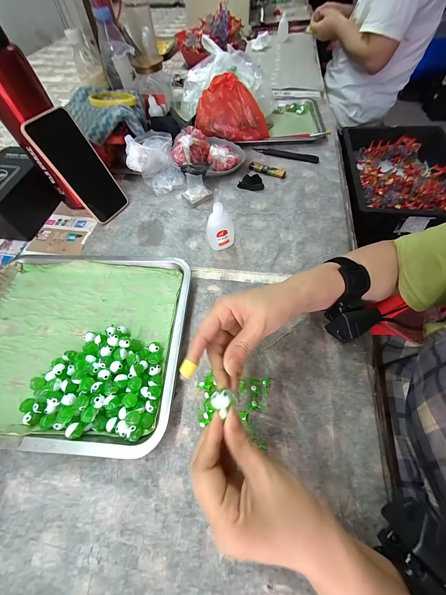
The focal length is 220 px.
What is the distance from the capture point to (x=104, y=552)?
0.21 m

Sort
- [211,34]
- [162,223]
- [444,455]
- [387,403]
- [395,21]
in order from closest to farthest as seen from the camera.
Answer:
[444,455] < [387,403] < [162,223] < [395,21] < [211,34]

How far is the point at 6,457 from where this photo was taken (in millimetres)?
249

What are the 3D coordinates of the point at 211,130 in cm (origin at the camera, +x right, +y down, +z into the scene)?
(-2.4, -36.9, 49.6)

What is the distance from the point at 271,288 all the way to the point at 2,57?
44.4 centimetres

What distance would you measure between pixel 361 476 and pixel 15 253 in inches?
23.76

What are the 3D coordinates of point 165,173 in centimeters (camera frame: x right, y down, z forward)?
(-11.8, -25.8, 46.6)

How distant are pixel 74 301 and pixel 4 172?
0.28 meters

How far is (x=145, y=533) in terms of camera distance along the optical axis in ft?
0.71

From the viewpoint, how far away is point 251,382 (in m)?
0.28

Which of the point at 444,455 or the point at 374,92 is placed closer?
the point at 444,455

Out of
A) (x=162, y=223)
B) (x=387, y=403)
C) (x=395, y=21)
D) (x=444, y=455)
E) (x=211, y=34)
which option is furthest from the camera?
(x=211, y=34)

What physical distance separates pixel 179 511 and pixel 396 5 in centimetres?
118.2

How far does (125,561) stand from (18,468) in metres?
0.15

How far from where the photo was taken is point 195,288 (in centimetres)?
34.9

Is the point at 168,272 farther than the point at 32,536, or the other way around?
the point at 168,272

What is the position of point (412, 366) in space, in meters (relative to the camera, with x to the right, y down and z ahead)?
(0.300, 0.110, 0.356)

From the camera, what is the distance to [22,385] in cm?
28.8

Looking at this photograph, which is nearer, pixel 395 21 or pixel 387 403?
pixel 387 403

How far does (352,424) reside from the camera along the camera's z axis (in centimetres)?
25.1

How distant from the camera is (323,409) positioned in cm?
25.9

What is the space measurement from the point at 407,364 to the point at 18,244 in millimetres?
708

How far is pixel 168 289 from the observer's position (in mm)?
346
